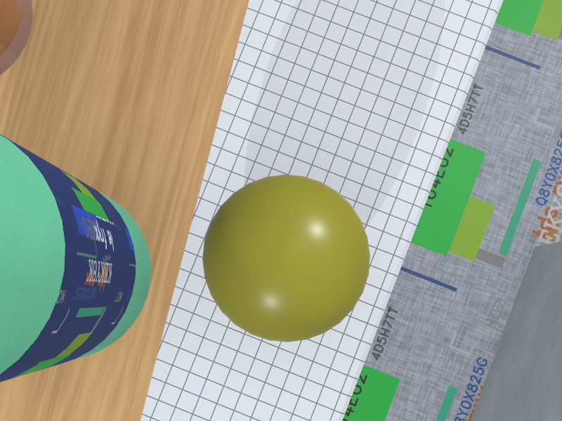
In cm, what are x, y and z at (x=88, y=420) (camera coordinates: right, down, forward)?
(-8.3, 9.1, 37.0)

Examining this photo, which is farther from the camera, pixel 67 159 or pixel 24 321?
pixel 67 159

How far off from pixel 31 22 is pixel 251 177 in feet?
0.40

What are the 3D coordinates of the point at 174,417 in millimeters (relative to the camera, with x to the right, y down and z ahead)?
(-46, 90, 371)

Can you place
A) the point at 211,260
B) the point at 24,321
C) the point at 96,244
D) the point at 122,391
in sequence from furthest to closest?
the point at 122,391 > the point at 211,260 > the point at 96,244 > the point at 24,321

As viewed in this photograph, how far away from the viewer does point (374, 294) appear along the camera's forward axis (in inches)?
14.81

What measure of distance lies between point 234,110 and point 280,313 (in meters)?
0.11

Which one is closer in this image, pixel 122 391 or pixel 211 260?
pixel 211 260

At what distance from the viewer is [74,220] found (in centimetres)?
24.3

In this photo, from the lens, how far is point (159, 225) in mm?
379

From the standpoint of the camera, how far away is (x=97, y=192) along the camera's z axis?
0.33m

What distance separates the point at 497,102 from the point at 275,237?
104.9 centimetres

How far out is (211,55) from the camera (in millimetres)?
387

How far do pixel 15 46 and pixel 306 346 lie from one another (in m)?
0.18

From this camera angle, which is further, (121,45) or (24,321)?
(121,45)

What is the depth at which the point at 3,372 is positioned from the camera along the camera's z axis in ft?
0.74

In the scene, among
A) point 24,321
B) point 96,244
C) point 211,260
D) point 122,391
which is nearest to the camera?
point 24,321

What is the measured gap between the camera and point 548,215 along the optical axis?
4.188 ft

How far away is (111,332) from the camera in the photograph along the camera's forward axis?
0.34 m

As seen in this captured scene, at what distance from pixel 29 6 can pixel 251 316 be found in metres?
0.18

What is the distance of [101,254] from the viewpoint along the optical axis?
27.3 centimetres

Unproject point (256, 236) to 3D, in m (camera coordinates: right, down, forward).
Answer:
(-0.009, 0.010, 0.314)

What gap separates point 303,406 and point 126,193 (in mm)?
121
